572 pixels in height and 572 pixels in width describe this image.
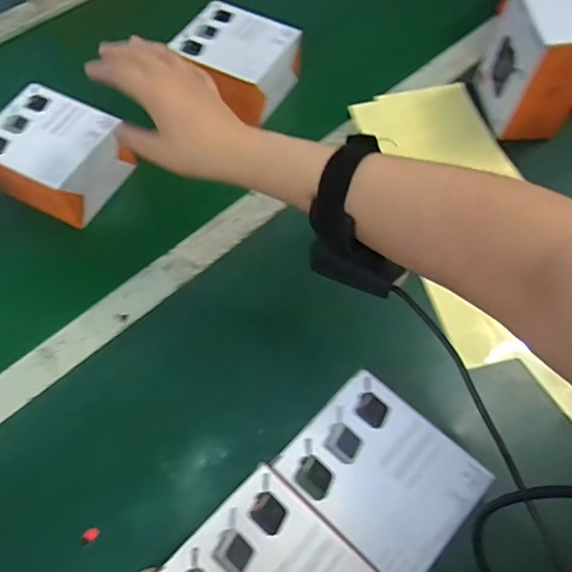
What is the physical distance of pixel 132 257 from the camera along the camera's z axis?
1.991 ft

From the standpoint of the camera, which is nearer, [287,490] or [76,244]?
[287,490]

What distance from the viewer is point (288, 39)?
1.802ft

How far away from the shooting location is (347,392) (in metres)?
0.349

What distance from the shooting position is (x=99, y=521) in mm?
362

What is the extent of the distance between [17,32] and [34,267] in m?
0.326

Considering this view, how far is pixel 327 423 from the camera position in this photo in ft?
1.103

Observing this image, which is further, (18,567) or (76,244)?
(76,244)

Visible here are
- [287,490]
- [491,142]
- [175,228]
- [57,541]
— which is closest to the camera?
[287,490]

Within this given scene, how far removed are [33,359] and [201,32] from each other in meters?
0.385

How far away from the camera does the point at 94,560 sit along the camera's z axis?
1.135 ft

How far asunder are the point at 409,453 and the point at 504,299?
0.123m

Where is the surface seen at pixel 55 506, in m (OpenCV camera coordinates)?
(-0.180, 0.172, 0.367)

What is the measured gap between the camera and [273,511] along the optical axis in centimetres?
30.5

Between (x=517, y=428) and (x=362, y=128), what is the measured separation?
0.350 meters

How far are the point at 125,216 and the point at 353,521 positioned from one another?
0.437m

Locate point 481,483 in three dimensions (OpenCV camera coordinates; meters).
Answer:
(0.129, 0.131, 0.321)

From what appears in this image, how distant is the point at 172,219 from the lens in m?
0.606

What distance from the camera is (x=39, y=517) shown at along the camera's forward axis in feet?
1.185

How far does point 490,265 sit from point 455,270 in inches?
0.86

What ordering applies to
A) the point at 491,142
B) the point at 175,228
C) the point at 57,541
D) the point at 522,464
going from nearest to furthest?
1. the point at 57,541
2. the point at 522,464
3. the point at 491,142
4. the point at 175,228

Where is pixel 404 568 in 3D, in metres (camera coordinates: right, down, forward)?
(0.072, 0.172, 0.291)
